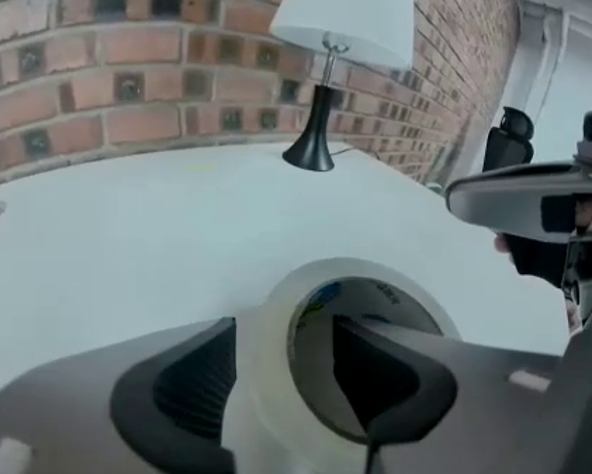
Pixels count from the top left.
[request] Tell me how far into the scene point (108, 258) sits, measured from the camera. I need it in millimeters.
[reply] About 140 mm
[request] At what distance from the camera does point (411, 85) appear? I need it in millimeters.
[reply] About 554 mm
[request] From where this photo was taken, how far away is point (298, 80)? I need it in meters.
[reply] About 0.35 m
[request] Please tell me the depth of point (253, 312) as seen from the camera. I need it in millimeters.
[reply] About 145 mm
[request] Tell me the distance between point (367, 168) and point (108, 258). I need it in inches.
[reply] About 17 in
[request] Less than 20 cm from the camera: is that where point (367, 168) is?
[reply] No
